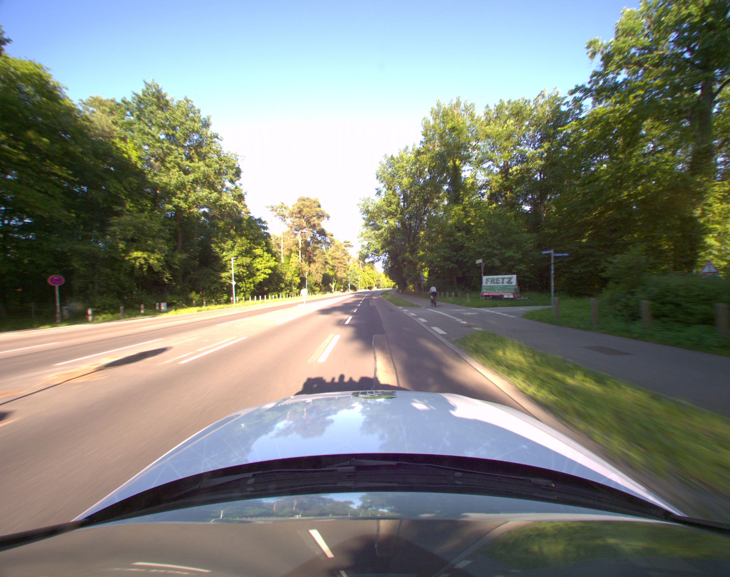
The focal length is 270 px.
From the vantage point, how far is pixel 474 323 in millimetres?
11321

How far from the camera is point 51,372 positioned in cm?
540

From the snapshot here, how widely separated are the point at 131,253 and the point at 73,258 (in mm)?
3038

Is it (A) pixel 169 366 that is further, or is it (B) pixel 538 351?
(B) pixel 538 351

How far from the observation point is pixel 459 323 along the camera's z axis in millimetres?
11630

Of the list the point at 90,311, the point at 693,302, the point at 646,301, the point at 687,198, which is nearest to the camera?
the point at 693,302

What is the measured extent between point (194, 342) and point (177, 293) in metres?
26.8

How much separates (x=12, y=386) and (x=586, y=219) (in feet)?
103

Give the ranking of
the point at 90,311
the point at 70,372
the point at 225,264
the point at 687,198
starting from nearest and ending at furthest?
1. the point at 70,372
2. the point at 687,198
3. the point at 90,311
4. the point at 225,264

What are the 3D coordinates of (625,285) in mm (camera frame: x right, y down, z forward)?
(8497, -46, 9083)

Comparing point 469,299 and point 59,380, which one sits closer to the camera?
point 59,380

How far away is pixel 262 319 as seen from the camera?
46.4ft

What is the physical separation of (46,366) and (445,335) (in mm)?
9688

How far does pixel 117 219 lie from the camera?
2185 cm

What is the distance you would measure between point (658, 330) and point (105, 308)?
97.1ft

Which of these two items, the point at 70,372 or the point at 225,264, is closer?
the point at 70,372

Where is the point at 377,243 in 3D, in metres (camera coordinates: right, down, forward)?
(1.15, -6.66, 42.69)

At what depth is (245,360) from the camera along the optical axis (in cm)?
593

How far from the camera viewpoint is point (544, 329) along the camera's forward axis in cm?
916

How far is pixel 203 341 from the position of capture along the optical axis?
8.40 metres

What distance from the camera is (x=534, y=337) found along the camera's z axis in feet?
26.4

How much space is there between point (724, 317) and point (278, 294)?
4848cm

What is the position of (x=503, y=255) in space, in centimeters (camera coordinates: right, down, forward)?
(1124, -262, 2302)
